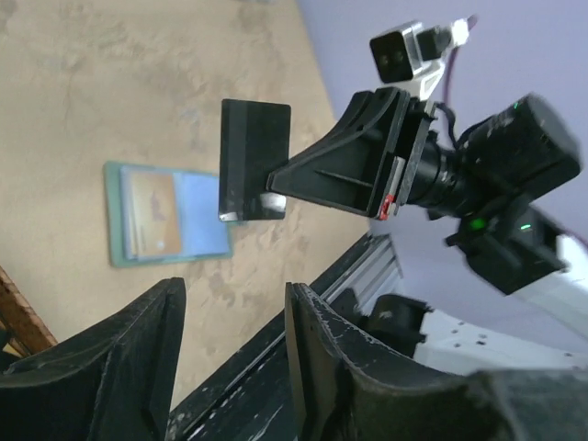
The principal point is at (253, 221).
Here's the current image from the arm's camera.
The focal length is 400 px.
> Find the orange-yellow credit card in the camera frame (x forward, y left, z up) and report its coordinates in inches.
[16.2, 4.0, -0.5]
